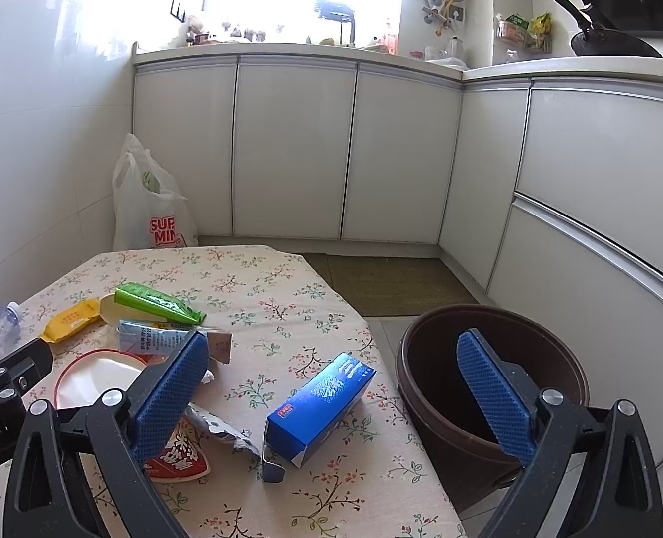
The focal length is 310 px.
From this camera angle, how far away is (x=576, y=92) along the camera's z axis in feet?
1.39

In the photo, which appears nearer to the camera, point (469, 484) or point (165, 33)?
point (469, 484)

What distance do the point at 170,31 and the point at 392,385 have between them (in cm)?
152.6

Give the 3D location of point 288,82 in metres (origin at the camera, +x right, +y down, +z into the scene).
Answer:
(-0.145, -0.608, 0.865)

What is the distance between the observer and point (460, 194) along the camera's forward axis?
1.01 m

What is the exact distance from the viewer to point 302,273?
542 millimetres

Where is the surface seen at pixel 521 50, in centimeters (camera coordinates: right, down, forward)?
(91.4, -102.5, 96.3)

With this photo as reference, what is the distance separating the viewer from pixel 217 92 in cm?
84.8

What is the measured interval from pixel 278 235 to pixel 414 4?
1.44m

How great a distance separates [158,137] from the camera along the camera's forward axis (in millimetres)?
885

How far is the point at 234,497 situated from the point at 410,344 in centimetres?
26.3

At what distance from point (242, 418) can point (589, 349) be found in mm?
639

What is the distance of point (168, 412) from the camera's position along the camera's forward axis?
74 mm

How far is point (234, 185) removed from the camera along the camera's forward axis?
39.75 inches

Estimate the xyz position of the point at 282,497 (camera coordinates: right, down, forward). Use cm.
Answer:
(-4.0, 18.7, 19.6)

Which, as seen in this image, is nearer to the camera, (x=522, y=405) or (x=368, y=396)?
(x=522, y=405)

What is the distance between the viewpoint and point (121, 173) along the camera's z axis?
0.76 m

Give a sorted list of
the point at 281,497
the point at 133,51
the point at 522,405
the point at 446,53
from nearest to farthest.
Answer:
the point at 522,405 → the point at 281,497 → the point at 133,51 → the point at 446,53

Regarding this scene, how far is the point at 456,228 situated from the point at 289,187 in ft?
2.04

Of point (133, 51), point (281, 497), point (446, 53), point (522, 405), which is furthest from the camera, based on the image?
point (446, 53)

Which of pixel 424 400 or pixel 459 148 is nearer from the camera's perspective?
pixel 424 400

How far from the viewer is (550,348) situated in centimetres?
34.8

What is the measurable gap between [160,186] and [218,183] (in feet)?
0.71
